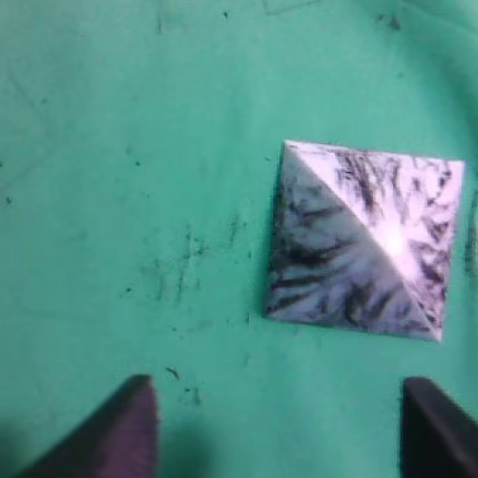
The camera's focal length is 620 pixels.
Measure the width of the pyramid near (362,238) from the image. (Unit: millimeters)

58

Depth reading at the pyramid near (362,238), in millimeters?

205

